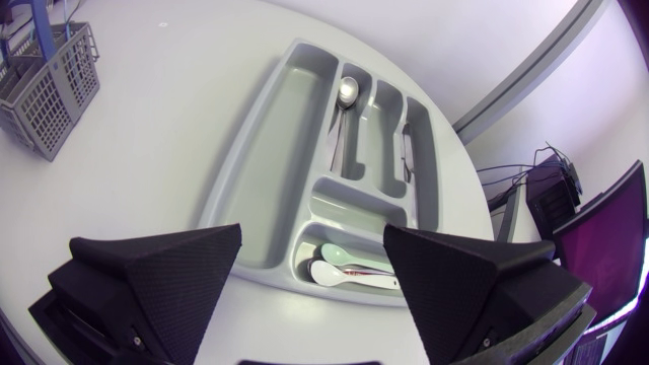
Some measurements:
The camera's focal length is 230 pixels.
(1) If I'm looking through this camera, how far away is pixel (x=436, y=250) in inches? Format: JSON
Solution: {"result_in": 2.4}
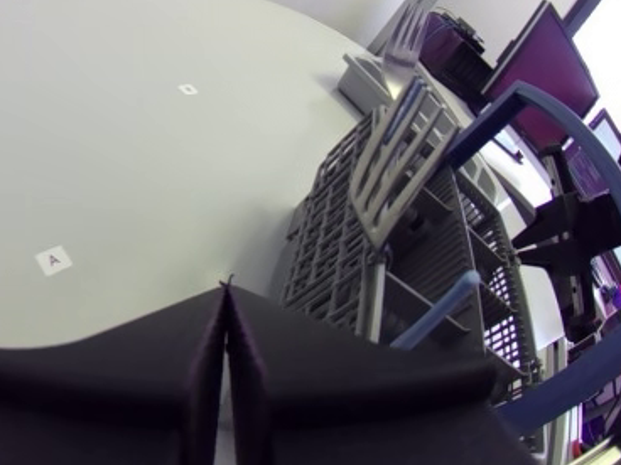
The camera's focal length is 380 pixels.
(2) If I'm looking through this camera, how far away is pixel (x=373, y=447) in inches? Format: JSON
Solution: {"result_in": 1.6}
